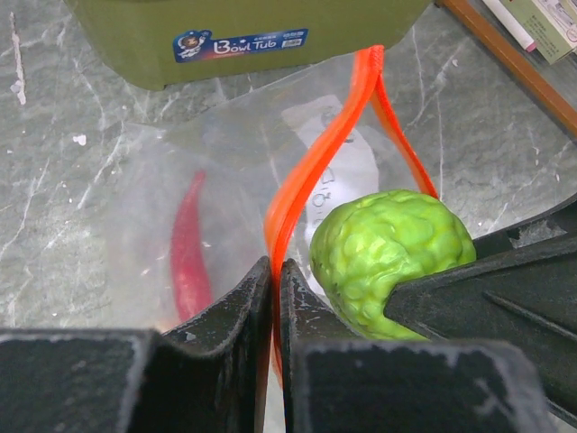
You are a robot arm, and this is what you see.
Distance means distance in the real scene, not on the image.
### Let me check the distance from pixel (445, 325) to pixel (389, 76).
~15.3 in

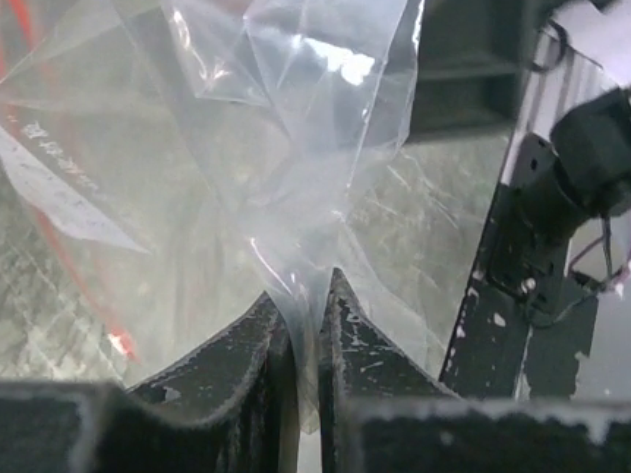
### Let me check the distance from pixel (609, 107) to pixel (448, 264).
~7.1 in

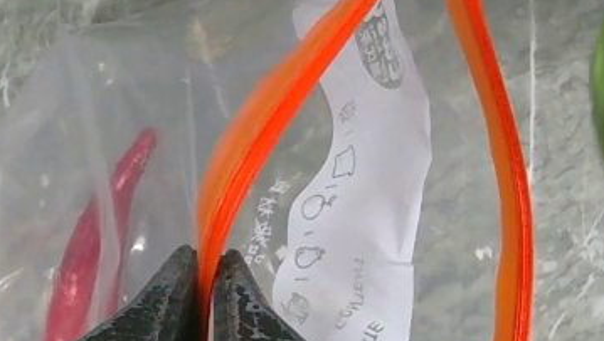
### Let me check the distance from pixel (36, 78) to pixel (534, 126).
~11.1 in

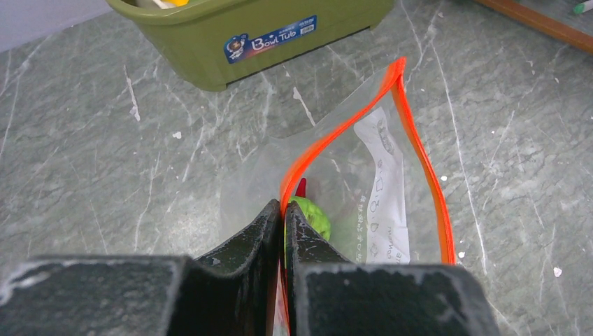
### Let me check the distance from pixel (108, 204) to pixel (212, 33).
~10.3 in

